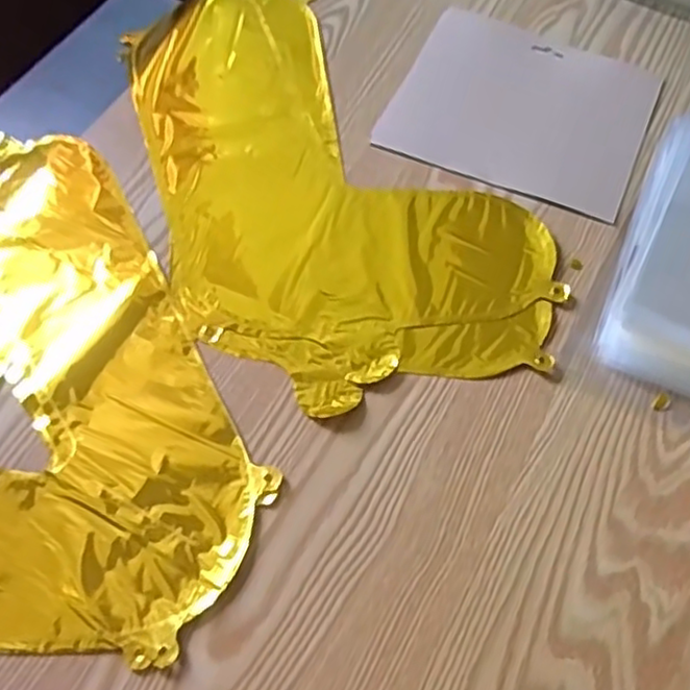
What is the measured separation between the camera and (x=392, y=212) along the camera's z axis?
0.526 metres

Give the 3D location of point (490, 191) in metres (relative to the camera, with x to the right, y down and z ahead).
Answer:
(0.111, -0.115, 0.537)

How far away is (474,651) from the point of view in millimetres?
369

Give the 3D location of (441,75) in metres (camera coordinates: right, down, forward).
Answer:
(0.082, -0.223, 0.603)

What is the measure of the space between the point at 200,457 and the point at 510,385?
198 mm

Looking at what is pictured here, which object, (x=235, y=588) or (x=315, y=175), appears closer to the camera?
(x=235, y=588)

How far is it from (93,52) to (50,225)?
0.198 meters

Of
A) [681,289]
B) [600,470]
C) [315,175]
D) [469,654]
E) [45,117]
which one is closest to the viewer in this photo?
[469,654]

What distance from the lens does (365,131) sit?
22.46 inches

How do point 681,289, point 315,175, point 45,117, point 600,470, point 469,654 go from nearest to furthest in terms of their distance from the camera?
point 469,654, point 600,470, point 681,289, point 315,175, point 45,117

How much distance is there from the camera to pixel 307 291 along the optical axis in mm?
493

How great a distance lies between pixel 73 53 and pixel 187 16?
0.103m

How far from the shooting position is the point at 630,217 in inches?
20.42

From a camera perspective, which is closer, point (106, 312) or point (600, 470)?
point (600, 470)

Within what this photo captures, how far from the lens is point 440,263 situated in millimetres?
498

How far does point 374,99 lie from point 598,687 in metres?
0.458

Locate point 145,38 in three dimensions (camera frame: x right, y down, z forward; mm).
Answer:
(-173, -267, 653)

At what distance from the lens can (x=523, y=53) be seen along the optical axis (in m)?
0.614

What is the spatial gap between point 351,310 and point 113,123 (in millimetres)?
262

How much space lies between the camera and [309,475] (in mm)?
426

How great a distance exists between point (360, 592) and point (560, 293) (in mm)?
240

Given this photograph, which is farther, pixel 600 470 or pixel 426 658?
pixel 600 470

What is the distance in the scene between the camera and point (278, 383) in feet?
1.499
